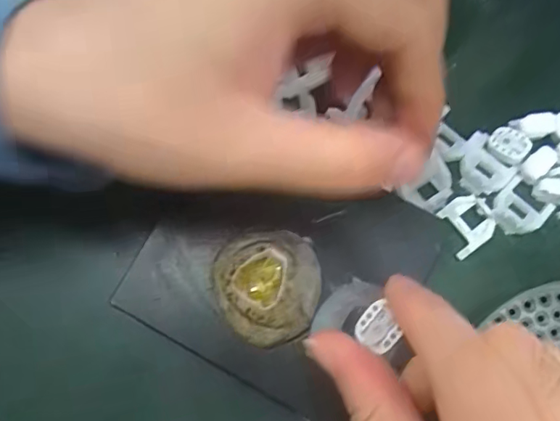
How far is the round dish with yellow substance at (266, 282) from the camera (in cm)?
20.7
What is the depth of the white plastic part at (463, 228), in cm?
23.1
